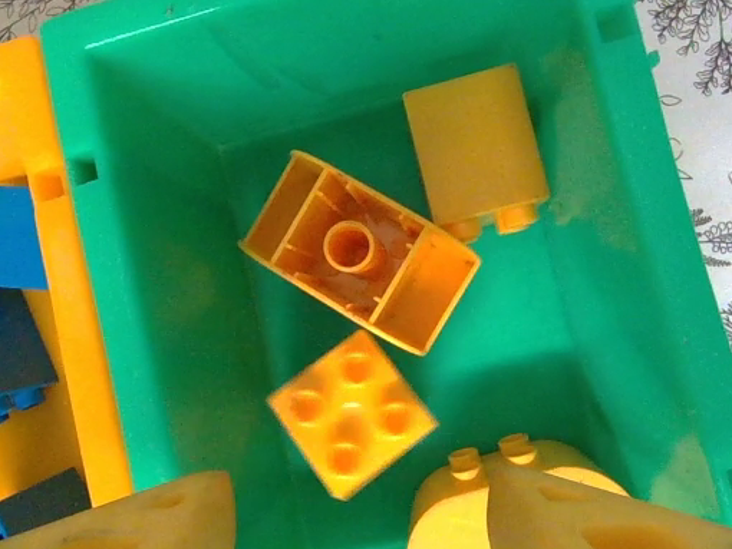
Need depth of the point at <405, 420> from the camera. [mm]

143 millimetres

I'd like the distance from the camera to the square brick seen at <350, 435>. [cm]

14.3 centimetres

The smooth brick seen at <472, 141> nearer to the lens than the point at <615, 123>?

nope

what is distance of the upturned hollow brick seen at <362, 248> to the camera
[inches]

6.0 inches

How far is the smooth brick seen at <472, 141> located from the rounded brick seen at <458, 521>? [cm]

10.3 centimetres

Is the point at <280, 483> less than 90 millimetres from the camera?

nope

